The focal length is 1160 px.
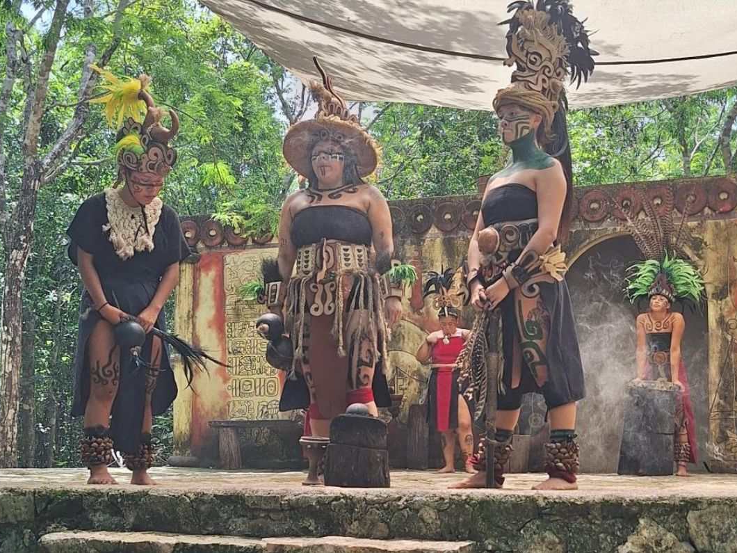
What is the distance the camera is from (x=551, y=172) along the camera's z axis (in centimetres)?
515

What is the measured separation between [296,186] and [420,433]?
12546mm

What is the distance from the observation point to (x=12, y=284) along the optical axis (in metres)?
13.0

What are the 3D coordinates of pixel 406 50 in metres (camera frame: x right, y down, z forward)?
(0.25, -1.51, 7.77)

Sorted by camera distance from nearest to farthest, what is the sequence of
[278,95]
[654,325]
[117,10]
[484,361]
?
1. [484,361]
2. [654,325]
3. [117,10]
4. [278,95]

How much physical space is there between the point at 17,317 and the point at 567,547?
9.95m

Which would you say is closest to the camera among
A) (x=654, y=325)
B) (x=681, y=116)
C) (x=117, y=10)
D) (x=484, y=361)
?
(x=484, y=361)

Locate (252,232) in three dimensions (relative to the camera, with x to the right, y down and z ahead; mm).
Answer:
(-1129, -424, 11263)

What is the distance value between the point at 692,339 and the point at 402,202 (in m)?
2.95

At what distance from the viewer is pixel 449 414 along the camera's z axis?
9458 mm

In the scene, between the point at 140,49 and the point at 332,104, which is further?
the point at 140,49

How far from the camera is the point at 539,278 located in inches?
200

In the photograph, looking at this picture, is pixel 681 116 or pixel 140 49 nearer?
pixel 140 49

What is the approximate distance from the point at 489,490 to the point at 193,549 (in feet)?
3.78

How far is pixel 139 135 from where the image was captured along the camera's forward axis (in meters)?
6.15

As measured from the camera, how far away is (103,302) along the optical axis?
5845mm

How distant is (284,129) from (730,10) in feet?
44.9

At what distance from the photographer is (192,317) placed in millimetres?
11343

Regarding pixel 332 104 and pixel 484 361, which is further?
pixel 332 104

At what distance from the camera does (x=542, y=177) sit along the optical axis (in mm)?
5137

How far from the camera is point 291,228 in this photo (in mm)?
6283

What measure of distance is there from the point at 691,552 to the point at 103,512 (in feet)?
7.91

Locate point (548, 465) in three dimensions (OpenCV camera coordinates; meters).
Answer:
(0.77, 0.81, 4.97)
